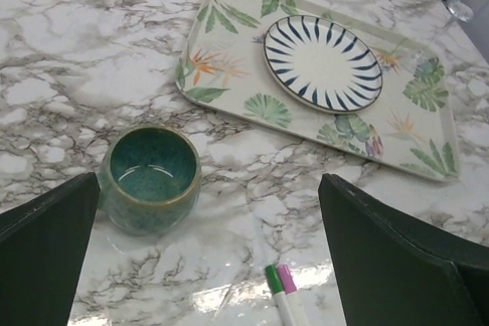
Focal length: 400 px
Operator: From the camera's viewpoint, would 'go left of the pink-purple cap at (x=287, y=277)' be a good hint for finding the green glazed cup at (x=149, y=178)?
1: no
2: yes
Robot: 2
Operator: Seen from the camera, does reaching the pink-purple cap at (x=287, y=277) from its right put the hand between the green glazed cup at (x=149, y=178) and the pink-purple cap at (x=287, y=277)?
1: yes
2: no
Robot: 2
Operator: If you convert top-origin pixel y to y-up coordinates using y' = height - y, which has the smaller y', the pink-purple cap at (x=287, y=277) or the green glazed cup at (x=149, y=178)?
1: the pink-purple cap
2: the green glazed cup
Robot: 1
